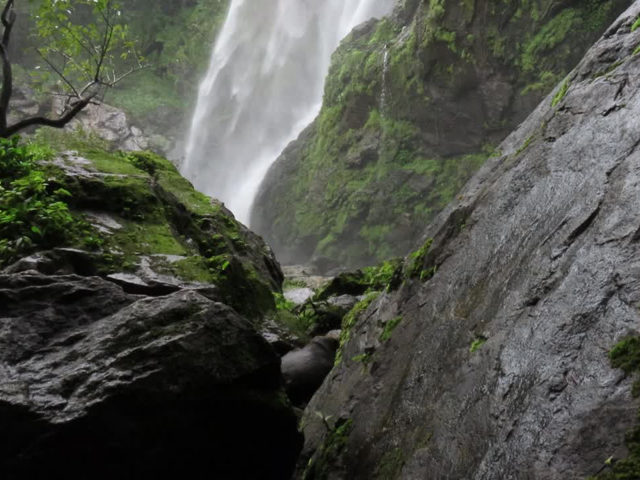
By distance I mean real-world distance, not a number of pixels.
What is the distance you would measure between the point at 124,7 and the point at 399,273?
40.8 m

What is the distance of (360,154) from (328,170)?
2.06 m

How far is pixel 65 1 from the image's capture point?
8.76 meters

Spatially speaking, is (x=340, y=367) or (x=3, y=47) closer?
(x=340, y=367)

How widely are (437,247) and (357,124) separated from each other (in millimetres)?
17311

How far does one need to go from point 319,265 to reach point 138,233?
15954 millimetres

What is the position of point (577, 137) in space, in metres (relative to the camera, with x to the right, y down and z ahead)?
(2.18, -0.87, 4.26)

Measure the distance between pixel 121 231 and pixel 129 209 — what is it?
0.46m

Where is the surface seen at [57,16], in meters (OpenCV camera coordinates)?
(-4.21, -3.60, 8.56)

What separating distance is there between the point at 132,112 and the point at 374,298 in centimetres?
3546

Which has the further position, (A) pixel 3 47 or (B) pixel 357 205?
(B) pixel 357 205

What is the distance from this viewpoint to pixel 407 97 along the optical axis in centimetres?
1860

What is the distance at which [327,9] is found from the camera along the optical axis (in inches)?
1214

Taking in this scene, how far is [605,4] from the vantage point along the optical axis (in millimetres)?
13678

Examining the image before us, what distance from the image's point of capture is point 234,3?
127ft

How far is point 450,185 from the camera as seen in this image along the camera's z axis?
17.8 metres

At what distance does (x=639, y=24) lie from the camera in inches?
198

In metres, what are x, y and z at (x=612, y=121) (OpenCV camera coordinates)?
(2.32, -0.94, 3.97)

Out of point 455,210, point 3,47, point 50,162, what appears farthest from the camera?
point 3,47

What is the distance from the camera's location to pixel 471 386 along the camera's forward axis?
3169mm

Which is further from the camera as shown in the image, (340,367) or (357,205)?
(357,205)

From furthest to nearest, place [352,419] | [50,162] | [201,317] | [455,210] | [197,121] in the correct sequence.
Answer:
1. [197,121]
2. [50,162]
3. [455,210]
4. [352,419]
5. [201,317]

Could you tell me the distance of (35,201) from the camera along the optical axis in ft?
18.2
